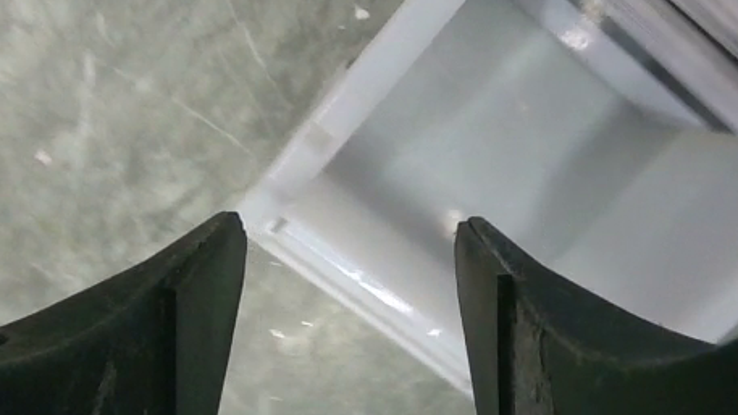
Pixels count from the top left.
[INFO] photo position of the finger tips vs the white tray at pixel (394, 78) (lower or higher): lower
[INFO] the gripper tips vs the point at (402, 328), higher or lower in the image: higher
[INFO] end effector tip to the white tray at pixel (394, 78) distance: 3.5 centimetres
